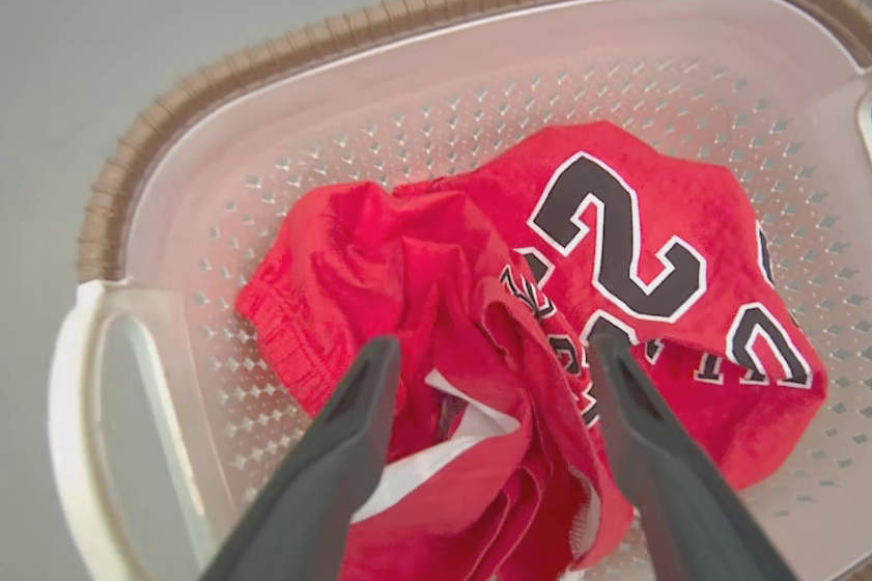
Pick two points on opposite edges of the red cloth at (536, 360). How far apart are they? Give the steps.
True size: about 15.6 cm
Edges: (484, 165), (590, 564)
Size in the image = sqrt((590 - 484)^2 + (564 - 165)^2) = 413 px
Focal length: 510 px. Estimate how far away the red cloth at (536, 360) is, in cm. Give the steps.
Distance = focal length * true size / size in the image = 510 * 15.6 / 413 = 19.3 cm
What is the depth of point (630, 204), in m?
0.19
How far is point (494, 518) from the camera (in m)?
0.16
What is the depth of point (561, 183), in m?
0.20
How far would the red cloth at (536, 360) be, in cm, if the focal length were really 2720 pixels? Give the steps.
Distance = focal length * true size / size in the image = 2720 * 15.6 / 413 = 102.7 cm
